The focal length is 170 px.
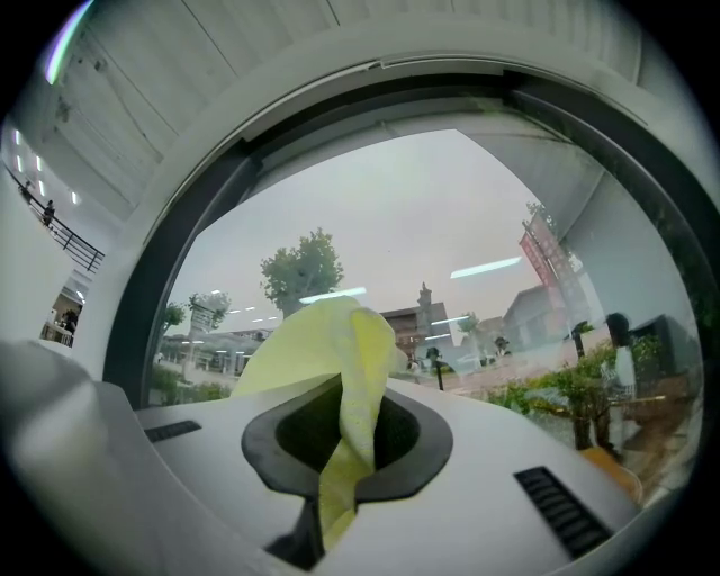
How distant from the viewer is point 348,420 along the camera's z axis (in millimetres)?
83

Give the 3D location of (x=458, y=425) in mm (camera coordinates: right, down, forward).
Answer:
(57, 78, 73)

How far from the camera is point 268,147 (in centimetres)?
78.2

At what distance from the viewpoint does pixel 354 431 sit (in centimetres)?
8.0

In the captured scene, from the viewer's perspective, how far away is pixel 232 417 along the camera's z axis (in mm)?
75

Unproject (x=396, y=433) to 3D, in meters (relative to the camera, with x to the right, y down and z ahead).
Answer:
(0.023, 0.085, 0.081)

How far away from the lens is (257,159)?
32.06 inches

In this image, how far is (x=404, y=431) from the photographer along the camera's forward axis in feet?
0.258

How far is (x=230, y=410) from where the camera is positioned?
0.080 metres

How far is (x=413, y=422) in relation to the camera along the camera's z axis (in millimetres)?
78

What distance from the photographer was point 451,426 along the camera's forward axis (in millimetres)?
73
